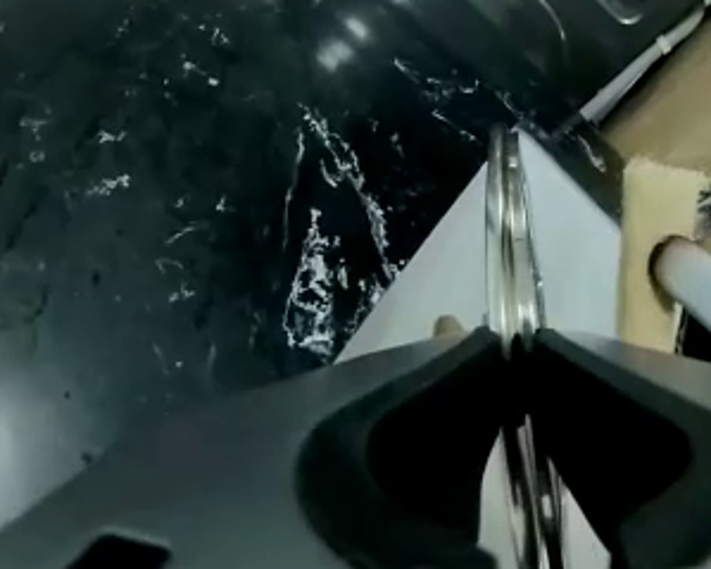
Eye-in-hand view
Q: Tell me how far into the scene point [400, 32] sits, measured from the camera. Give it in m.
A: 0.223
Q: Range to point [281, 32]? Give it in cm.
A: 17.7
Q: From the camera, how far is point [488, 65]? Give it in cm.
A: 25.8
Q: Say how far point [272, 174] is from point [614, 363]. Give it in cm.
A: 13.8
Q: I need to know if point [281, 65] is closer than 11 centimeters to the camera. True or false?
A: False.
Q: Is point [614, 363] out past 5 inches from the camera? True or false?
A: False.
